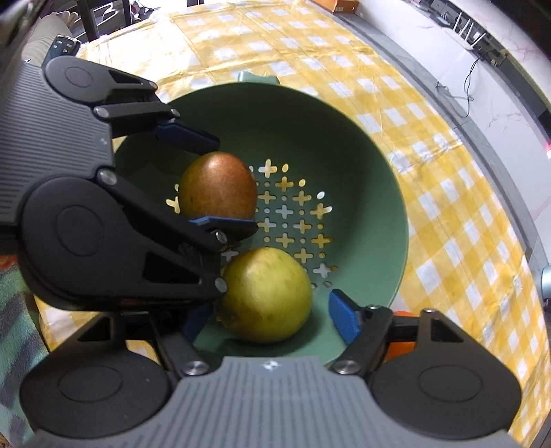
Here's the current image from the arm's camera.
Q1. distance from camera to the yellow fruit at x=267, y=295? No need to be exact. Use a full sentence.
A1. Along the camera's viewing axis, the yellow fruit at x=267, y=295 is 14 cm out.

Q2. So how far away from us is the spot at x=200, y=50 in this picture? No need to be exact. Use a full sentence.
A2. From the viewpoint of this photo, the spot at x=200, y=50 is 30 cm away.

Q3. Next: the spot at x=424, y=75 or the spot at x=254, y=169, which is closer to the camera? Use a full sentence.
A3. Depth-wise, of the spot at x=424, y=75 and the spot at x=254, y=169, the nearer is the spot at x=254, y=169.

Q4. depth from camera for the spot at x=178, y=332
No need to be exact. Use a full sentence.
A4. Seen from the camera, the spot at x=178, y=332 lies at a depth of 7 cm.

Q5. Okay, the spot at x=363, y=205 versus the spot at x=104, y=273: which one's closer to the camera? Use a full sentence.
A5. In the depth comparison of the spot at x=363, y=205 and the spot at x=104, y=273, the closer one is the spot at x=104, y=273.

Q6. From this vantage point, how far off is the spot at x=90, y=337? No need to be exact. Use a full sentence.
A6. The range from the camera to the spot at x=90, y=337 is 6 cm.

